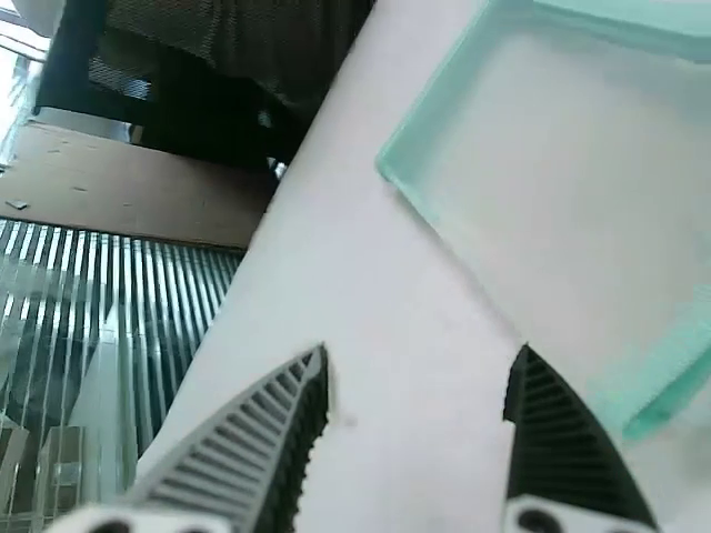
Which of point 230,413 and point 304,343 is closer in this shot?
point 230,413

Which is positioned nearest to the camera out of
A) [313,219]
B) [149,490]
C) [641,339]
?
[149,490]

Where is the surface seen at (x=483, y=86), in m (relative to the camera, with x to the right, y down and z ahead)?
(0.065, -0.083, 0.239)

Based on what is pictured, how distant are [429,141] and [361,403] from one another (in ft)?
0.467

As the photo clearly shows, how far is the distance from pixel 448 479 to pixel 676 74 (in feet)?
0.589

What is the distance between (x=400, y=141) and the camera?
267mm

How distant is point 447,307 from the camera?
0.777 feet

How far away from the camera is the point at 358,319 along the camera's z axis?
0.938 feet

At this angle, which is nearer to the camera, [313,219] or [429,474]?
[429,474]

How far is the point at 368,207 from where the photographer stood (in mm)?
297

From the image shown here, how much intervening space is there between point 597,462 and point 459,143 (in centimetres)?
18.0

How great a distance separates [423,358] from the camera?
0.796 ft

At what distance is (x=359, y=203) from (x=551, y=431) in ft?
0.714

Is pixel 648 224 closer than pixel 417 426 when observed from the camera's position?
Yes

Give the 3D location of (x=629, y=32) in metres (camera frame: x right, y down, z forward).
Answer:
(0.106, -0.086, 0.189)

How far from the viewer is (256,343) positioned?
367 millimetres

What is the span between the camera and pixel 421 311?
250mm

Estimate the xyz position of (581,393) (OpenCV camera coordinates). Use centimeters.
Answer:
(8.5, 4.7, 18.2)

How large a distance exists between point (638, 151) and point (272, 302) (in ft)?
0.811

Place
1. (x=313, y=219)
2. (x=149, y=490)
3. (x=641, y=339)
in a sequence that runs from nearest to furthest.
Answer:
(x=149, y=490)
(x=641, y=339)
(x=313, y=219)

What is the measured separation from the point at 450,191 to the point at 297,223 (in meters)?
0.139

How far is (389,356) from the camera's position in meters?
0.261

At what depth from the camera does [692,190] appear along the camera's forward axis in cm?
16.5
